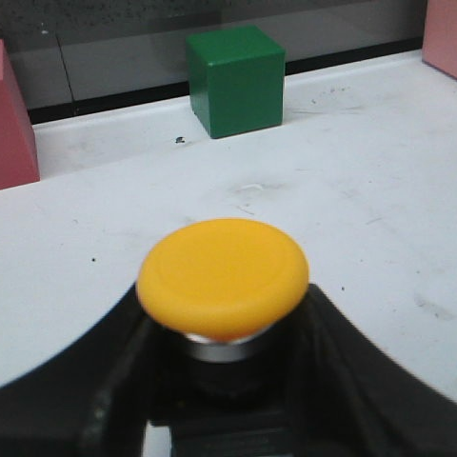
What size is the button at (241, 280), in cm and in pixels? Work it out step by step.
Real span ≈ 3.8 cm
Opposite edges: (137, 280), (307, 280)
Span in the image = 307 − 137 = 170 px
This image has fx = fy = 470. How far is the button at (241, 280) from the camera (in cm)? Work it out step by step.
Distance from the camera = focal length × real span ÷ span in the image = 470 × 3.8 ÷ 170 = 10.5 cm
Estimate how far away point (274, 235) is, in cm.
11.3
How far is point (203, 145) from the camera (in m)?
0.28
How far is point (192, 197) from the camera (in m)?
0.24
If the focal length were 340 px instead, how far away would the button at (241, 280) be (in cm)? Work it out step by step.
Distance from the camera = focal length × real span ÷ span in the image = 340 × 3.8 ÷ 170 = 7.6 cm
